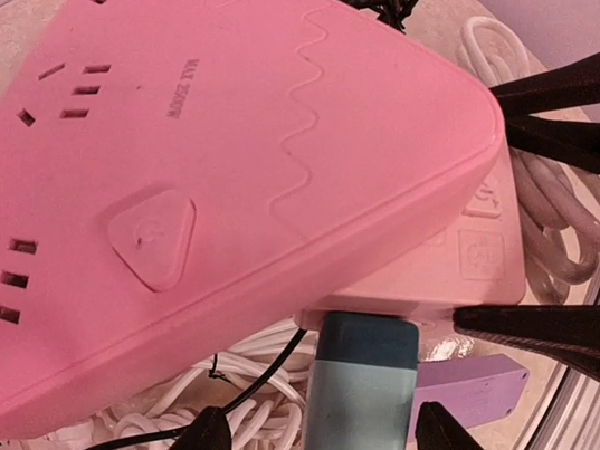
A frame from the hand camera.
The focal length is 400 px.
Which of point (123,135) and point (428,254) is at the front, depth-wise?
Point (123,135).
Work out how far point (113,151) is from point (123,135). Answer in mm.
~4mm.
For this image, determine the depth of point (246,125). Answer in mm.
~66mm.
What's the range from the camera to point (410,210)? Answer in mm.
~65mm.
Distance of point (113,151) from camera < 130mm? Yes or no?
Yes.
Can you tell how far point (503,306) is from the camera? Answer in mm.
~84mm.
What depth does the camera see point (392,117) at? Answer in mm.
~67mm.
